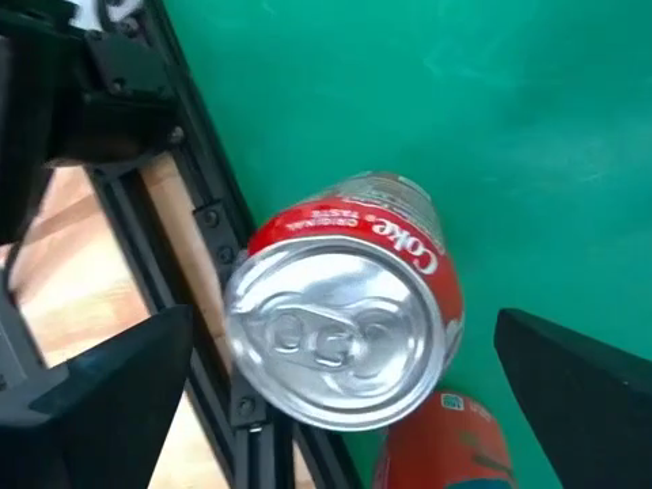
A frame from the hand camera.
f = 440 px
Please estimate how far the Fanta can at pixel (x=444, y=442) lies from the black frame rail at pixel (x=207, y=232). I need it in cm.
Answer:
roughly 14.5 cm
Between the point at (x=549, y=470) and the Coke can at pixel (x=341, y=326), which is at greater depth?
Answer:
the point at (x=549, y=470)
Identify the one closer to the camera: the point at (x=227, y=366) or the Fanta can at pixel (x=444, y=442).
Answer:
the Fanta can at pixel (x=444, y=442)
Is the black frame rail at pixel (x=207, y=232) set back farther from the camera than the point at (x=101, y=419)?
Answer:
yes
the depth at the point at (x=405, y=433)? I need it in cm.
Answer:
roughly 20.0 cm
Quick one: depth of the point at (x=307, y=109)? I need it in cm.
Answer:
roughly 21.9 cm
